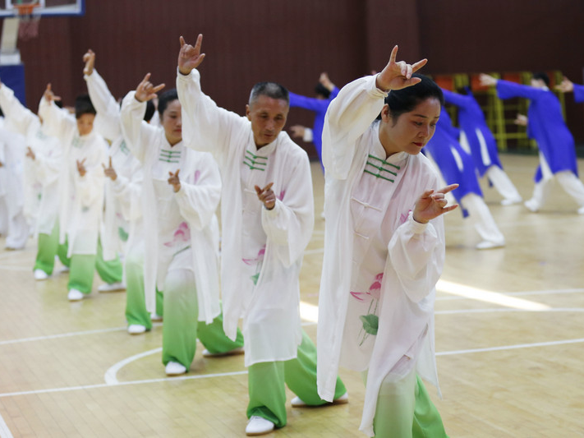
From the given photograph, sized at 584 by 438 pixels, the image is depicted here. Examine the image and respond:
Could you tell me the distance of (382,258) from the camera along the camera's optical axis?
691 cm

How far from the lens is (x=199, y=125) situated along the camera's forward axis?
914cm

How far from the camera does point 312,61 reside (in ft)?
149

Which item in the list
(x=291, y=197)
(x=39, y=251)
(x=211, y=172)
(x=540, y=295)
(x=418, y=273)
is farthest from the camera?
(x=39, y=251)

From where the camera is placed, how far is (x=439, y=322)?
1309 cm

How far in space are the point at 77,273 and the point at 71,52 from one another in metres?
26.5

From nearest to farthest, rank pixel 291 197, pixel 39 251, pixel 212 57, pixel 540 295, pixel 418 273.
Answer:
1. pixel 418 273
2. pixel 291 197
3. pixel 540 295
4. pixel 39 251
5. pixel 212 57

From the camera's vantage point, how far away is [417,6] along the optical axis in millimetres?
46325

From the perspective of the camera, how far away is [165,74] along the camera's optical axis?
43.8 m

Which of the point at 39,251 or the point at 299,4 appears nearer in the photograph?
the point at 39,251

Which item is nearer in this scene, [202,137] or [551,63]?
[202,137]

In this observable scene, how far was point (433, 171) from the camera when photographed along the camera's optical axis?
22.8 ft

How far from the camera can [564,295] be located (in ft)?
47.1

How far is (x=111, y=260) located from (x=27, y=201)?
5678 millimetres

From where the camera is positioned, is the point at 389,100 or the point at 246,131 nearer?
the point at 389,100

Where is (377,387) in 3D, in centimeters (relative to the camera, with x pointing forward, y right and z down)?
(655, 34, 67)

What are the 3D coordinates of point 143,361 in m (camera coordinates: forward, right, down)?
(11.84, -1.07, 1.02)

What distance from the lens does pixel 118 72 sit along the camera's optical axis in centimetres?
4304

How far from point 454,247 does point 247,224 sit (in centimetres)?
1100

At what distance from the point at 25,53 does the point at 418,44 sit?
11.6 metres

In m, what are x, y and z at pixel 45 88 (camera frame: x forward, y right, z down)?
(39.58, -5.91, -3.13)

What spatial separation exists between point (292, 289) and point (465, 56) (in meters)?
38.4

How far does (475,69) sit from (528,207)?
22.1 metres
